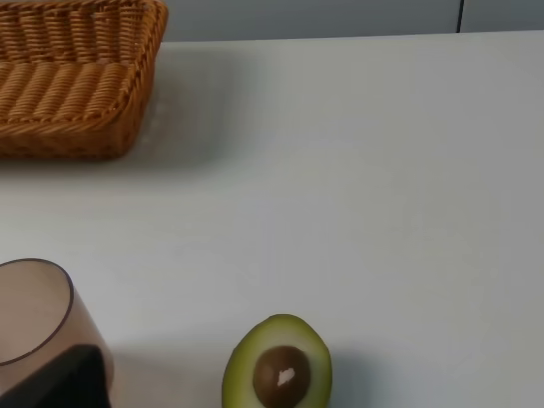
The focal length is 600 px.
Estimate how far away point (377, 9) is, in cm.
74.3
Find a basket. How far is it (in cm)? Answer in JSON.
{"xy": [78, 56], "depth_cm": 61.9}
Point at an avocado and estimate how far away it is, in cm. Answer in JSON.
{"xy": [277, 375], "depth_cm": 34.7}
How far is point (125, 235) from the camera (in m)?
0.48
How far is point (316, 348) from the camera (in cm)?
37.4
